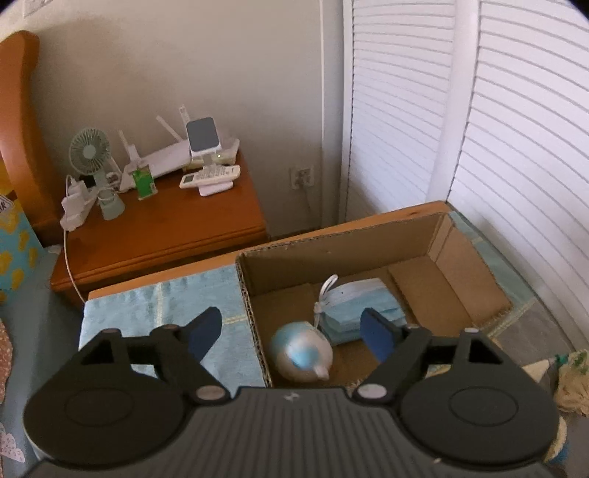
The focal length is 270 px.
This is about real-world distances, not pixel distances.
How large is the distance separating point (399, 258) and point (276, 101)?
630 mm

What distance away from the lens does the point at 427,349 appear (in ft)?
0.266

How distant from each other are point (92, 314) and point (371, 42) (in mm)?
773

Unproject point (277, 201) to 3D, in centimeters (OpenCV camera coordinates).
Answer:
(-4.8, -15.9, 96.2)

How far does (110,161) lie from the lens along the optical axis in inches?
23.75

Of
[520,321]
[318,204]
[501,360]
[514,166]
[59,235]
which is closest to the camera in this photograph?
[501,360]

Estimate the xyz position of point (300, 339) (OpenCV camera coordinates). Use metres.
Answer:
(0.006, 0.067, 0.188)

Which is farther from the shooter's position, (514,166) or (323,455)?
(514,166)

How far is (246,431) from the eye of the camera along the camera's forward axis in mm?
46

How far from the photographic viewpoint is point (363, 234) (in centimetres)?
26.0

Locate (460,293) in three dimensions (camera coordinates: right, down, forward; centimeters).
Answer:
(18.7, 5.2, 25.7)

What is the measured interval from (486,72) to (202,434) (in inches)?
17.75

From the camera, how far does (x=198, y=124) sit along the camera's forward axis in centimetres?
52.1

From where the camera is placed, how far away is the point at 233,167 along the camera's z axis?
570mm

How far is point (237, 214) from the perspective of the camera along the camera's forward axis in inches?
19.78

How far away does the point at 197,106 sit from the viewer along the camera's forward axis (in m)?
0.655

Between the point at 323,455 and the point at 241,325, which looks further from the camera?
the point at 241,325

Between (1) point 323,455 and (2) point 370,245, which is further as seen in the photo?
(2) point 370,245

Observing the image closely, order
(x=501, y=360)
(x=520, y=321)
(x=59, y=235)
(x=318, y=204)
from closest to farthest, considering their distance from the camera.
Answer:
1. (x=501, y=360)
2. (x=520, y=321)
3. (x=59, y=235)
4. (x=318, y=204)

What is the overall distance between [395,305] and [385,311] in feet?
0.049

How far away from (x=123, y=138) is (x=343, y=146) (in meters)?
0.670

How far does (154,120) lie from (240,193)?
1.226ft

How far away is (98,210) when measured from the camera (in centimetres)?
55.4
